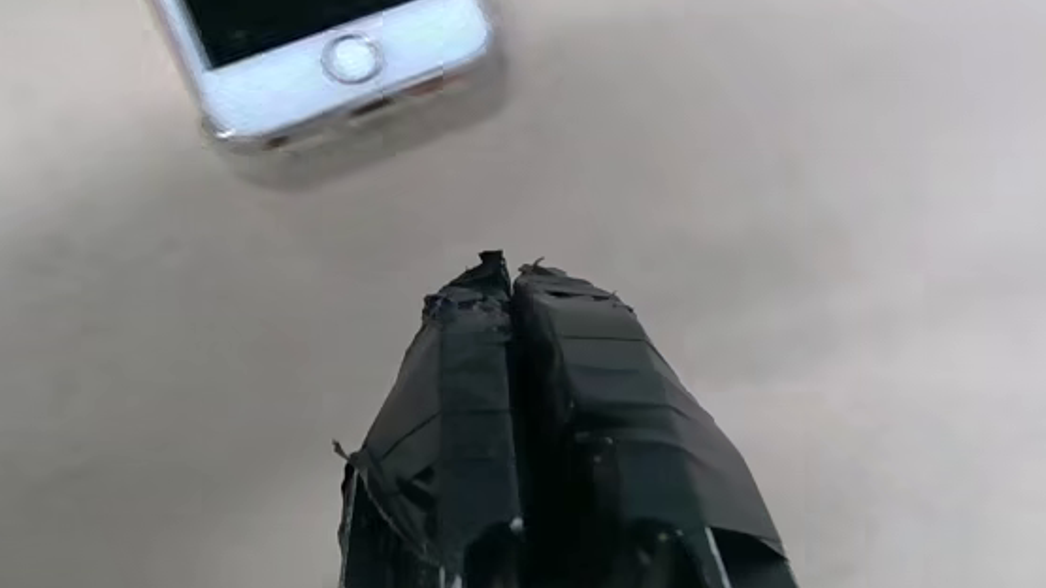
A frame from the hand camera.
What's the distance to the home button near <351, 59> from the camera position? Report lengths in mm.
Roughly 135 millimeters.

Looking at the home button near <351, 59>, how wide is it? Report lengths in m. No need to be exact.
Maybe 0.01 meters.

